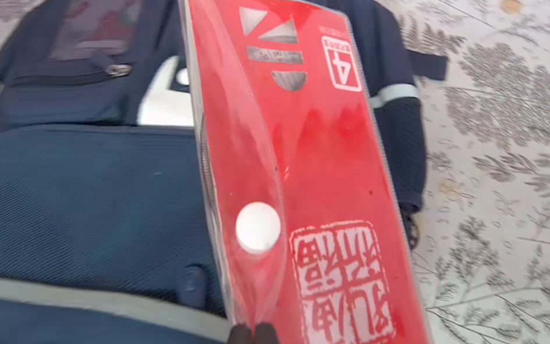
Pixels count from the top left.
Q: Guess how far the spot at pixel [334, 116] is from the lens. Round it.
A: I'd estimate 14 centimeters.
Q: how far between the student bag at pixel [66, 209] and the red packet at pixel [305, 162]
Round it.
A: ~19 centimeters
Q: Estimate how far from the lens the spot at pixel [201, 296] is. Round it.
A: Roughly 21 centimeters from the viewpoint.
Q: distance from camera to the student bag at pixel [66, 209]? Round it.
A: Somewhere near 25 centimeters.
